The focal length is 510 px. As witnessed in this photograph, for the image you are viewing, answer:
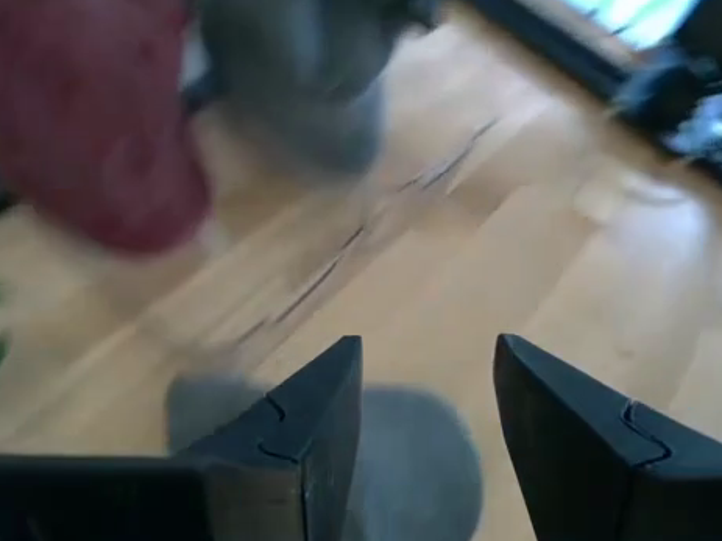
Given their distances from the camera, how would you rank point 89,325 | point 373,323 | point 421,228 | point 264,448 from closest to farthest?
point 264,448
point 89,325
point 373,323
point 421,228

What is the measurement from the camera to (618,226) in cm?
56.0

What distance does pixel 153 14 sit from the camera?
1.088 ft

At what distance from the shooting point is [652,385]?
467 millimetres

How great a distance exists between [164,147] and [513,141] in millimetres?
391

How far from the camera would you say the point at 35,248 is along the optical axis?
15.76 inches

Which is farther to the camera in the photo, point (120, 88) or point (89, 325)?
point (89, 325)

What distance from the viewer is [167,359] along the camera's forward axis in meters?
0.383

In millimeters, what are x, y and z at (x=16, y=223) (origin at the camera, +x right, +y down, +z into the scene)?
(-277, -38, 406)

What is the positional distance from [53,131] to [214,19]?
0.482ft

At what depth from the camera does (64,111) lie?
31.7 cm

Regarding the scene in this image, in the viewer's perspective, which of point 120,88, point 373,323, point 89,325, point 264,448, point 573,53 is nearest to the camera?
point 264,448

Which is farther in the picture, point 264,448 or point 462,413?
point 462,413

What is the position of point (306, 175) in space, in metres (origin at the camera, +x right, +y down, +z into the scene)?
(-0.054, -0.093, 0.495)

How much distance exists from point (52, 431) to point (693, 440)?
387mm

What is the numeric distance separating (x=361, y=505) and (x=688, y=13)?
606mm

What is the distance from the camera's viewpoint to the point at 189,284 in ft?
1.363

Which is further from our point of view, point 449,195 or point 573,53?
point 573,53

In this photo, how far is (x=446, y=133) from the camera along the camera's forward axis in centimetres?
56.9

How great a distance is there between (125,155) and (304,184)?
0.566 feet

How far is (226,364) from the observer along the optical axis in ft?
1.283

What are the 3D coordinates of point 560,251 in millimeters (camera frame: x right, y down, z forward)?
(208, -20, 523)

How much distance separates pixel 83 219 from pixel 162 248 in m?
0.064
